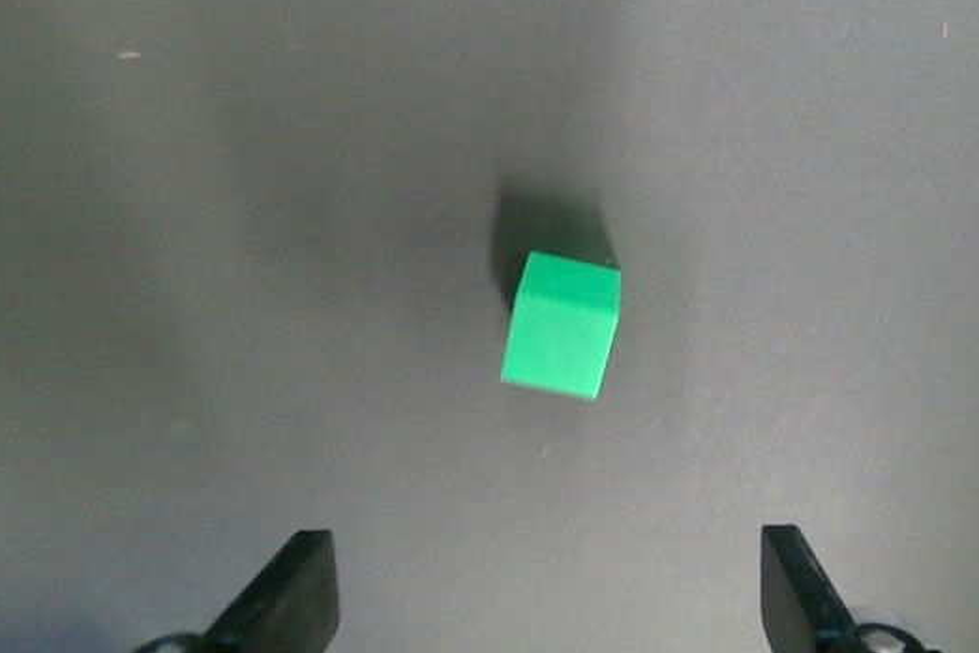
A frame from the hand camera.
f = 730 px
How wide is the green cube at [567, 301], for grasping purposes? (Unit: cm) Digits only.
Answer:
3.4
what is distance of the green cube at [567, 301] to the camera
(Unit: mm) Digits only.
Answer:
241
